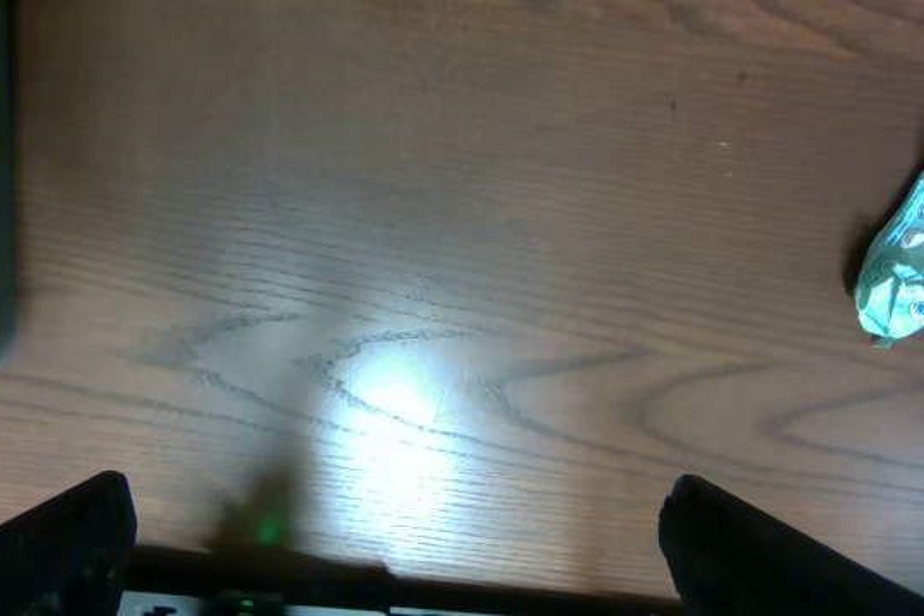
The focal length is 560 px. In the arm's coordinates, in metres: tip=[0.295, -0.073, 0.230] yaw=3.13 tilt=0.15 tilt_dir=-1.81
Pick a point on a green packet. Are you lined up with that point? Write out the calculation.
Green packet: at (904, 257)
Going straight down, the gripper lands at: (379, 239)
Gap right in the picture ~ 0.295 m
Gap up in the picture ~ -0.002 m
Picture right, in the arm's axes = (cos(yaw), sin(yaw)) = (cos(3.13), sin(3.13)) = (-1.000, 0.012)
Picture up, in the arm's axes = (-sin(yaw), cos(yaw)) = (-0.012, -1.000)
Move = gap right * picture right + gap up * picture up = 0.295 * (-1.000, 0.012) + (-0.002) * (-0.012, -1.000) = (-0.295, 0.006) m
New position = tip + move = (0.295, -0.073) + (-0.295, 0.006) = (0.000, -0.067) m
Distance to move = sqrt((-0.295)**2 + 0.006**2) = 0.295 m
Lined up (within 0.02 m)? 0.295 >= 0.02, so no
